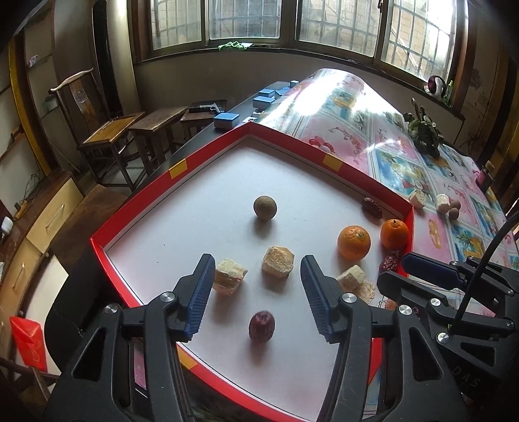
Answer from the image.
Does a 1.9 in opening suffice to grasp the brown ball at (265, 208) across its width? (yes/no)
yes
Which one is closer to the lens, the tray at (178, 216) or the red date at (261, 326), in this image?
From the camera's viewpoint, the closer of the tray at (178, 216) and the red date at (261, 326) is the red date.
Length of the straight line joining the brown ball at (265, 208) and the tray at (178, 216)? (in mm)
Going straight from the brown ball at (265, 208) to the tray at (178, 216) covers 89 mm.
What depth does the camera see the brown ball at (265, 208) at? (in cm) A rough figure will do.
The brown ball at (265, 208) appears at a camera distance of 18 cm.
